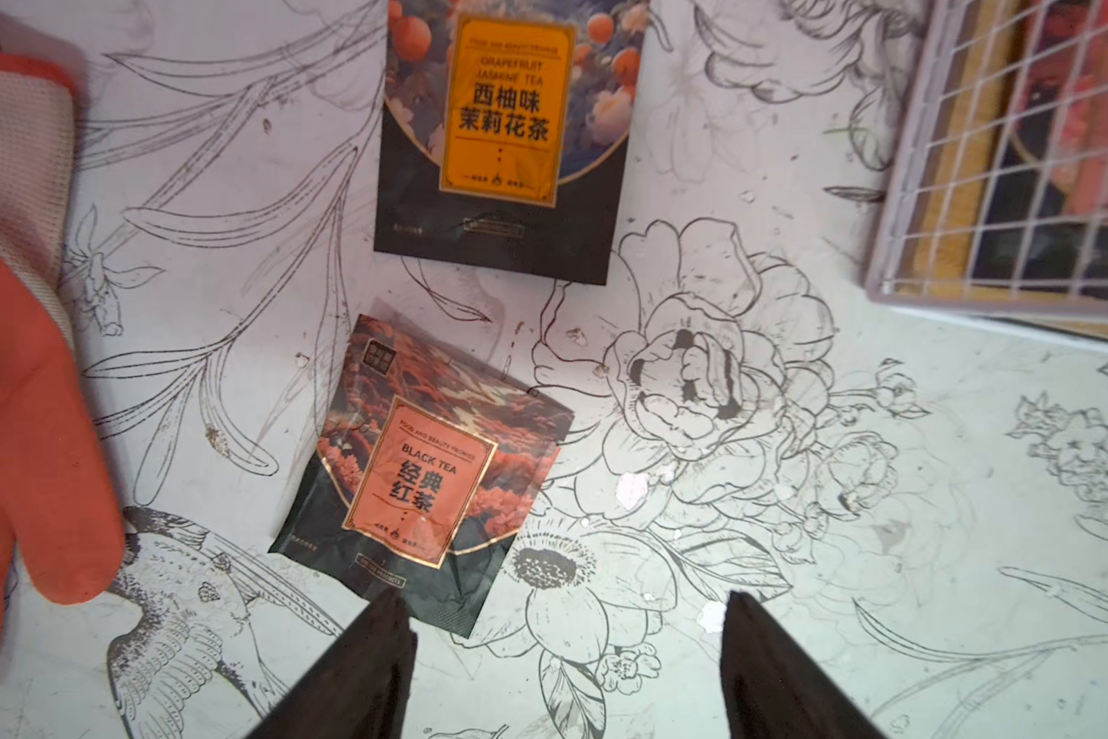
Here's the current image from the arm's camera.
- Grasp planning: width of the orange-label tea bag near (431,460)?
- 1.4 inches
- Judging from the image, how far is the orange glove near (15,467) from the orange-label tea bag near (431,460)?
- 5.1 inches
